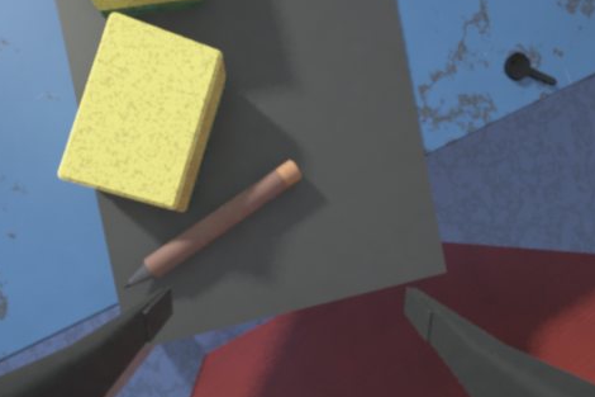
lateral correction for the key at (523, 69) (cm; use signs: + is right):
18.3
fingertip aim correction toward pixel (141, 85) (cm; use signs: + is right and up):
[-7.7, 9.8]
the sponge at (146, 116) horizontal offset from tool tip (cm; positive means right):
-7.5
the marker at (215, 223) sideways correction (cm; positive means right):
-4.5
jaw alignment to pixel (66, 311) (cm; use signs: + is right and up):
[-13.5, -2.9]
